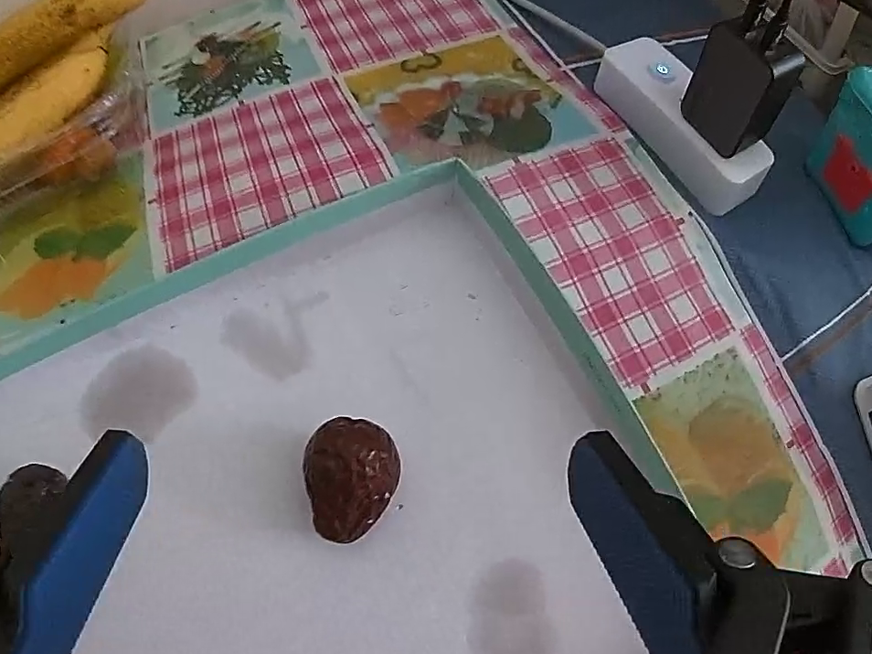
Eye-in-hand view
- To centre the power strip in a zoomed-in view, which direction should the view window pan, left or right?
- right
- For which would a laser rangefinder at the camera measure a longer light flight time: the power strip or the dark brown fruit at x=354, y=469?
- the power strip
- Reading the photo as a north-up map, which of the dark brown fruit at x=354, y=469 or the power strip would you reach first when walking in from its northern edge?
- the power strip
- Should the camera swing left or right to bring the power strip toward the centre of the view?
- right
